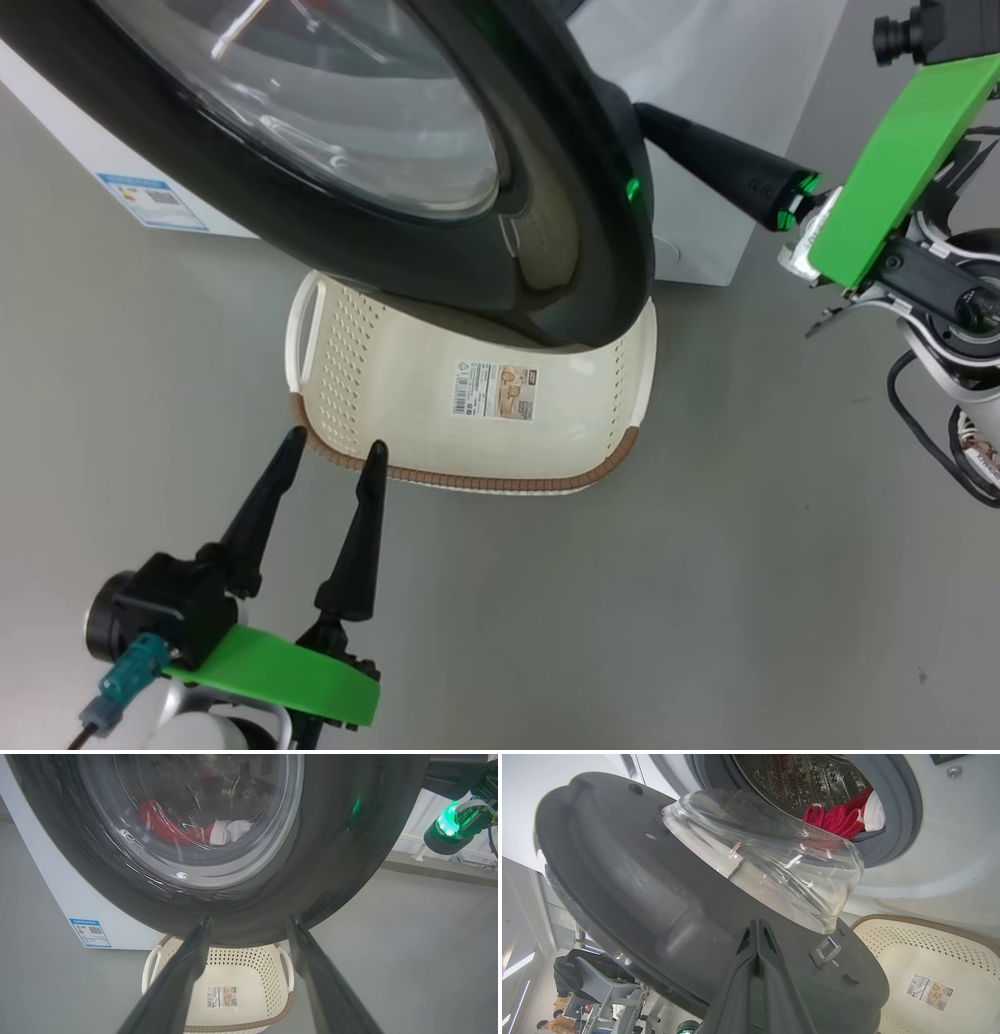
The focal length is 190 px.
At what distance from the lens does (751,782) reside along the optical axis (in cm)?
37.0

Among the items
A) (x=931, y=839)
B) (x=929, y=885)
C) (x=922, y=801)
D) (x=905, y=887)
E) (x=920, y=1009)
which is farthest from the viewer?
(x=920, y=1009)

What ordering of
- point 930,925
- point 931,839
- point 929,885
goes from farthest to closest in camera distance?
point 930,925
point 929,885
point 931,839

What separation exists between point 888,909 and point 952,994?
22.2cm

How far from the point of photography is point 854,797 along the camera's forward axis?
0.360 meters

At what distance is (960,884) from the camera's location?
0.727 ft

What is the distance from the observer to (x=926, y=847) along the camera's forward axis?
0.711 ft

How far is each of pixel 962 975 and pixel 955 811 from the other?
1.369 feet

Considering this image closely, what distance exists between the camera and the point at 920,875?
268 millimetres

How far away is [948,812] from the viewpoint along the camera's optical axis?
0.161 meters

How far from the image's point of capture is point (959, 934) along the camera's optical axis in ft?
1.031

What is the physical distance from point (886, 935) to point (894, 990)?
0.138m

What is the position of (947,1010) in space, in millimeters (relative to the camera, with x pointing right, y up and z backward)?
(415, -212, -377)

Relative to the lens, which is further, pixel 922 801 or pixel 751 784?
pixel 751 784

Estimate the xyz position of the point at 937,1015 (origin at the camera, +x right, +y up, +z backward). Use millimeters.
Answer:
(401, -227, -387)

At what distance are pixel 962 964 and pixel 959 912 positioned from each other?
21.3 cm

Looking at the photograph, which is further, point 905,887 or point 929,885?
point 905,887

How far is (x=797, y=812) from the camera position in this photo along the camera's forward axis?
1.414 feet

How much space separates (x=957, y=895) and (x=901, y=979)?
325 mm

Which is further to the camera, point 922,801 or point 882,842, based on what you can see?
point 882,842

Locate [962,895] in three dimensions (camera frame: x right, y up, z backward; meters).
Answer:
(0.270, 0.018, -0.229)

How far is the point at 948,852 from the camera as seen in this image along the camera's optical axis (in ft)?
0.661

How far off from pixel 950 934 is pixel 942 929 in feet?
0.048
